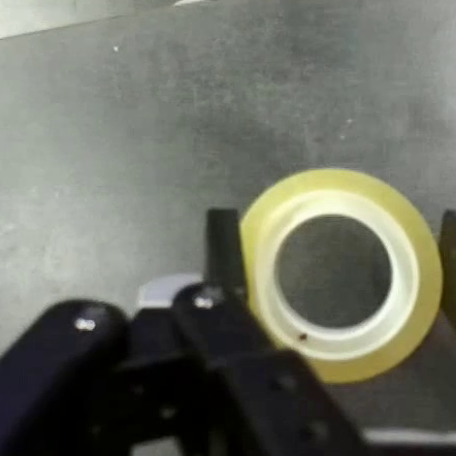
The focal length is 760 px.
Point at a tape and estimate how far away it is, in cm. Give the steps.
Pixel: (348, 354)
Endpoints: (330, 170), (358, 379)
Size in pixels = √((358 - 330)² + (379 - 170)²) = 211 px
Real size ≈ 5.0 cm
Depth = focal length · real size / size in pixels = 760 · 5.0 / 211 = 18.0 cm
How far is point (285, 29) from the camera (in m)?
0.250
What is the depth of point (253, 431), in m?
0.087
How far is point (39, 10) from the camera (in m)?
1.258
